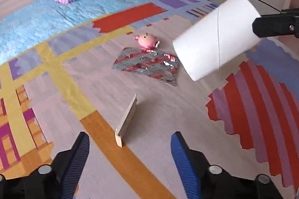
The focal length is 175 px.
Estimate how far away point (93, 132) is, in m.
0.19
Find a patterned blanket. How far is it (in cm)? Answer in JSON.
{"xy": [154, 182], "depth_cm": 15.4}
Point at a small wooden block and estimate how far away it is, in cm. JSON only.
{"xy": [126, 122], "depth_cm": 18.7}
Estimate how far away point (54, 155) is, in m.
0.17
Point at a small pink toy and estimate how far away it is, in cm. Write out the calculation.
Pixel: (147, 40)
Edge pixels: (134, 37), (158, 45)
Size in the image = √((158 − 134)² + (45 − 37)²) = 25 px
Real size ≈ 4.1 cm
Distance = focal length × real size ÷ size in the image = 175 × 4.1 ÷ 25 = 28.7 cm
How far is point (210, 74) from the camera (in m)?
0.25
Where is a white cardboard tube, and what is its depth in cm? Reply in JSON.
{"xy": [215, 36], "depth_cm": 14.6}
